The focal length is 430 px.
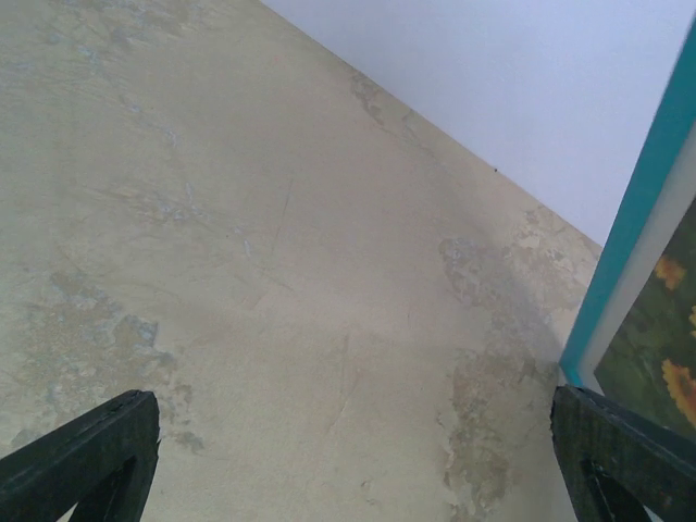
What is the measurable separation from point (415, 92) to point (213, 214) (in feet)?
1.008

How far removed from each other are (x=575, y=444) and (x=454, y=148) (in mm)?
506

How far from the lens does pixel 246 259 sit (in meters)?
0.339

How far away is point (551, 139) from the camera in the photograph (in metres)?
0.525

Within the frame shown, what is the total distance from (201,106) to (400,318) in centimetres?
26.1

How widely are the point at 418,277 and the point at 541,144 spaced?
261mm

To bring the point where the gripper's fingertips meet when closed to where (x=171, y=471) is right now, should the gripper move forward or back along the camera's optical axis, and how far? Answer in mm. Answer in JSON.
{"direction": "forward", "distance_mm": 164}

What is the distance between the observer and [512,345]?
0.468 meters

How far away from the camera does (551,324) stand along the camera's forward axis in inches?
20.49

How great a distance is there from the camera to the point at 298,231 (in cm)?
37.4

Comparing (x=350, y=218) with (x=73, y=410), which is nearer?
(x=73, y=410)

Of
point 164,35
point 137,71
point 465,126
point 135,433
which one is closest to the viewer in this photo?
point 135,433

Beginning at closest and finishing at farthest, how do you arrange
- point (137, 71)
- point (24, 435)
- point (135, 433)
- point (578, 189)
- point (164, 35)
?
point (135, 433) → point (24, 435) → point (137, 71) → point (164, 35) → point (578, 189)

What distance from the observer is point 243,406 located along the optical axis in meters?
0.296

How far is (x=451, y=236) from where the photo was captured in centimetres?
48.1

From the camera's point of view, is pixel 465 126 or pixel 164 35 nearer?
pixel 164 35

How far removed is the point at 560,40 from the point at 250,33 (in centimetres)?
31.6

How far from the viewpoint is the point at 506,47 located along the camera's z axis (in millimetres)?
444

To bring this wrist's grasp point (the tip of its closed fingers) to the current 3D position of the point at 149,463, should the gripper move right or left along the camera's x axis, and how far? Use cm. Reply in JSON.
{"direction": "left", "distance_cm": 4.5}

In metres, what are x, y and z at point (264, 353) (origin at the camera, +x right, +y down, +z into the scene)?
(-0.063, 0.068, 0.318)

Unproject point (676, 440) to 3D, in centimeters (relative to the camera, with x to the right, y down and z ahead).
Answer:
(5.0, 2.7, 6.5)

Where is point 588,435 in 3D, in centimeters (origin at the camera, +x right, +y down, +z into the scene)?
(4.5, 3.3, 8.0)

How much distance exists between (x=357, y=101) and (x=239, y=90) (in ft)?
0.463

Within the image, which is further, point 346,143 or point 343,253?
point 346,143

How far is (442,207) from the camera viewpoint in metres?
0.491

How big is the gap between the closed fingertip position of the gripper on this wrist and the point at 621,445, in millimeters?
51

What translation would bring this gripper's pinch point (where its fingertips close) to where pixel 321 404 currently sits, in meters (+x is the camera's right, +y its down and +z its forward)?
(-0.023, 0.075, 0.231)
